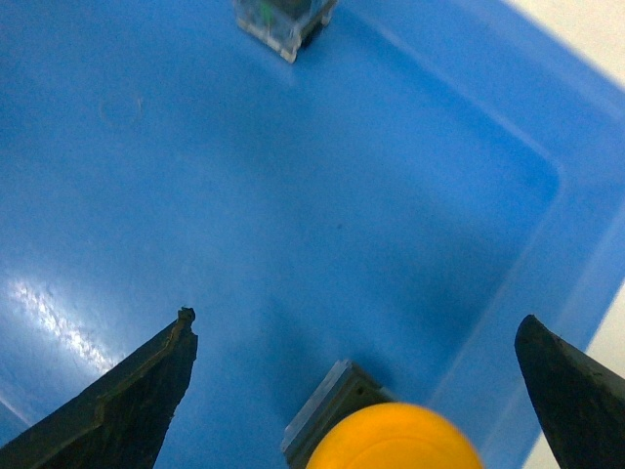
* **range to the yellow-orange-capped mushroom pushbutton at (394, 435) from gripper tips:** 0.03 m
